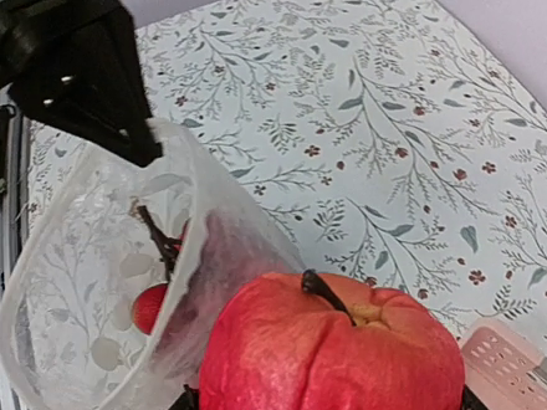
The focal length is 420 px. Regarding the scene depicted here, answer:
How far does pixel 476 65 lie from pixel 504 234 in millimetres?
276

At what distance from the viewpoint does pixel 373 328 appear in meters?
0.078

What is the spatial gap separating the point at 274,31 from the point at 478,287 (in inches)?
18.80

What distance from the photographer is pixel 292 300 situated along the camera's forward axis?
3.33 inches

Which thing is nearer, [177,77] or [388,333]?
[388,333]

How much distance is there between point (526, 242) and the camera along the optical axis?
39.8 cm

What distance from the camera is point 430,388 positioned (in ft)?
0.232

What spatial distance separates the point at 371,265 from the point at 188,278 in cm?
27.5

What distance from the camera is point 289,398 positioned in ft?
0.223

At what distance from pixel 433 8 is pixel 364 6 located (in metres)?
0.117

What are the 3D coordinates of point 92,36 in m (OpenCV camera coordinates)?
(-0.085, -0.076, 0.173)

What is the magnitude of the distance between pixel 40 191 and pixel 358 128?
0.432 meters

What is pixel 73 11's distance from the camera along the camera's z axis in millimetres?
165

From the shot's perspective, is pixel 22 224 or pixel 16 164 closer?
pixel 22 224

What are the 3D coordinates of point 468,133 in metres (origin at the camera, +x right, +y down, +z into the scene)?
(0.240, -0.088, 0.481)

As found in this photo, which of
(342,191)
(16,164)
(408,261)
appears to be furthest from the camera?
(16,164)

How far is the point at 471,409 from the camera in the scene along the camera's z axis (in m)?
0.072

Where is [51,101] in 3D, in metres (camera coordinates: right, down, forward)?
(-0.115, -0.052, 0.194)

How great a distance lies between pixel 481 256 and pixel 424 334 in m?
0.370

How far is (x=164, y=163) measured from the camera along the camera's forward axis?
0.232m

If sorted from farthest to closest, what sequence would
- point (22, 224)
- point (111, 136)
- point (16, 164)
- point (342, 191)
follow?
1. point (16, 164)
2. point (22, 224)
3. point (342, 191)
4. point (111, 136)

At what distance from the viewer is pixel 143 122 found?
20.5 centimetres

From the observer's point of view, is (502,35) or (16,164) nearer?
(502,35)
